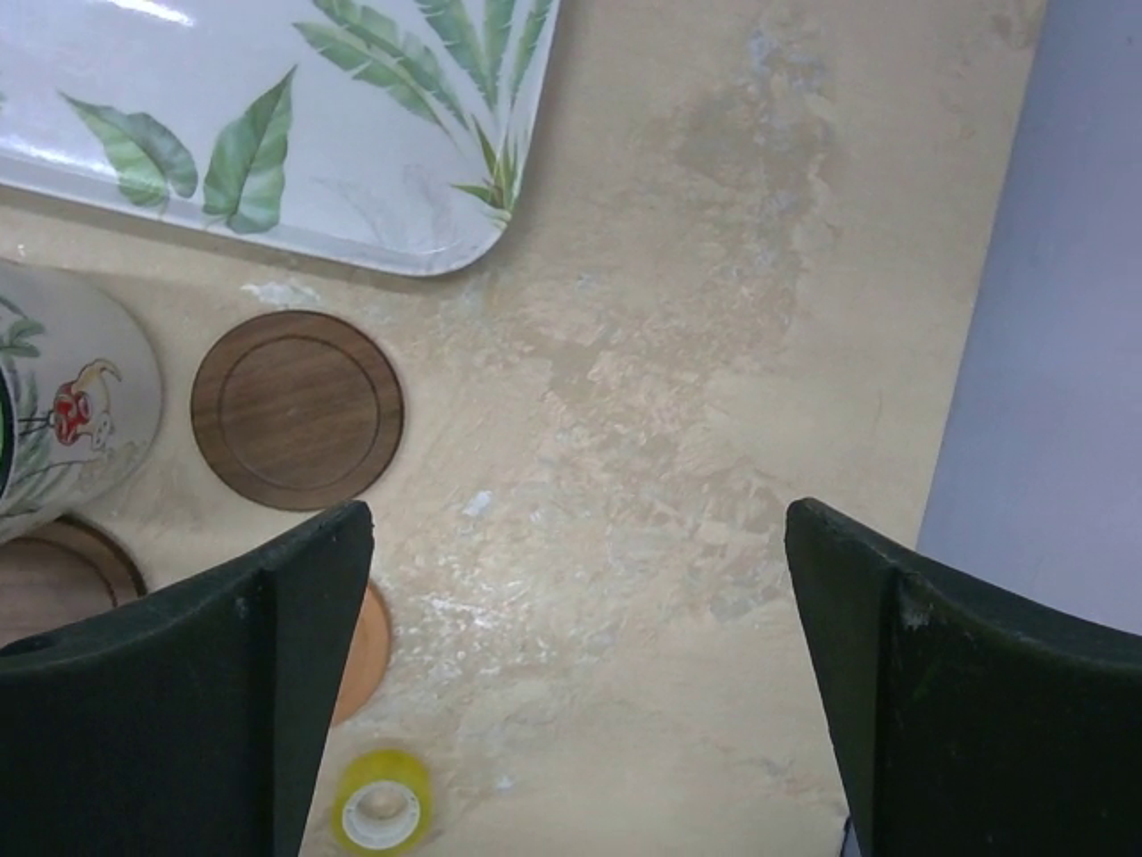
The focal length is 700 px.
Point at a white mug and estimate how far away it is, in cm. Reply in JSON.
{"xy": [81, 384], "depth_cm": 22.9}
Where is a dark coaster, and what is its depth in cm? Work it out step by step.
Pixel: (295, 400)
Opposite edges: (191, 410), (402, 410)
Size in the image = 402 - 191 = 211 px
Real size ≈ 9.0 cm
Depth = focal length · real size / size in the image = 700 · 9.0 / 211 = 29.9 cm
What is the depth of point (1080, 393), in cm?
34.2
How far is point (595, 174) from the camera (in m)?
0.330
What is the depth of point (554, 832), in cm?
37.4
